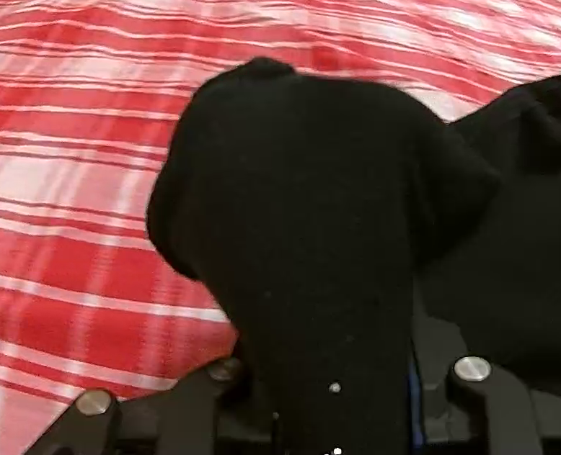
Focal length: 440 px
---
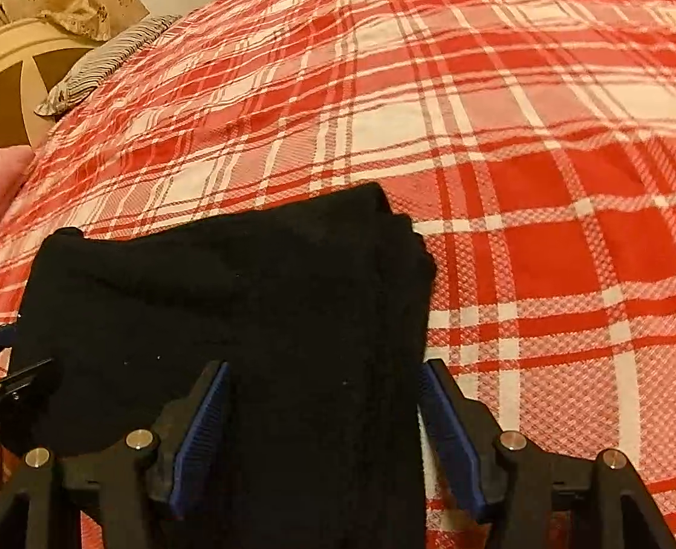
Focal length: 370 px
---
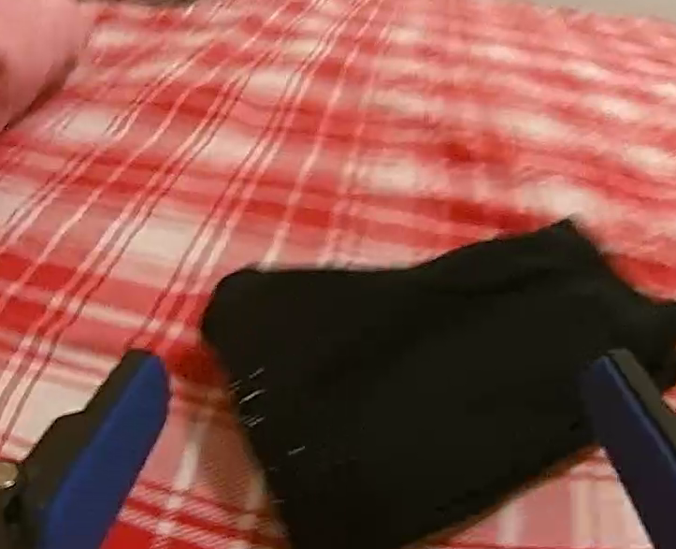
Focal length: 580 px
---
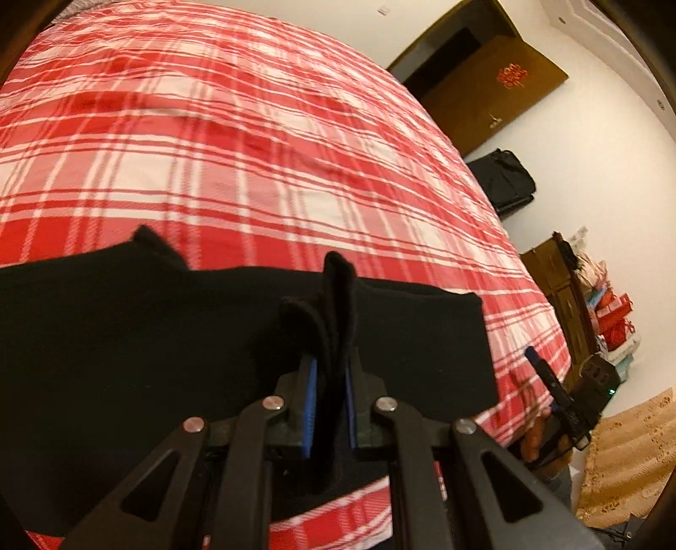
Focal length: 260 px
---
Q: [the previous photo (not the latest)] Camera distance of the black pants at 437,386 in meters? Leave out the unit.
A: 0.293
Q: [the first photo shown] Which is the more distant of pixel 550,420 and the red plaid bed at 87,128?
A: red plaid bed at 87,128
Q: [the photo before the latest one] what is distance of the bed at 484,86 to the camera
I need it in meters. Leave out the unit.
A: 0.738
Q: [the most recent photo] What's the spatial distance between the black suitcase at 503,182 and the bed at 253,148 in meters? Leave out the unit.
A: 2.361
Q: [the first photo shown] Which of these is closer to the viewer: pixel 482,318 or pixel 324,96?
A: pixel 324,96
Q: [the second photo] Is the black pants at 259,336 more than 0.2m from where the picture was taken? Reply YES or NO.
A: NO
